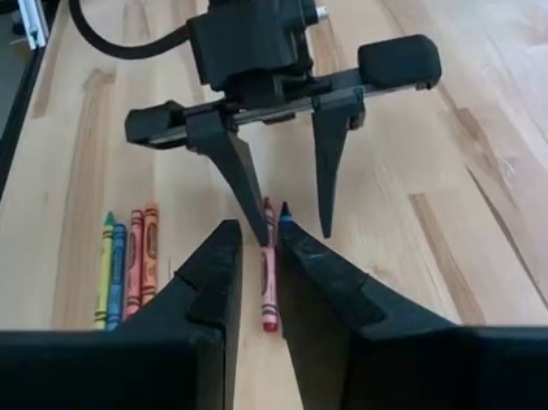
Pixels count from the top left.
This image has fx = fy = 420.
**Question:** Scrolling through this picture from its lower end, which of the green-yellow crayon near (x=102, y=303) or the blue crayon near (x=119, y=234) do you come across first?
1. the green-yellow crayon
2. the blue crayon
**Answer:** 1.

**Question:** When the orange crayon near (x=151, y=214) is dragged toward the photo's centre, which side of it trails, left or right?
1. left
2. right
**Answer:** 1.

**Question:** In an unaltered print of this photo, which half, right or left, should you tell a friend to check for the orange crayon near (x=151, y=214)?
1. right
2. left
**Answer:** 2.

**Question:** A person stands in front of the camera, facing it. Which of their hands, left or right, is nearer to the blue crayon near (x=119, y=234)?
1. left
2. right
**Answer:** 2.

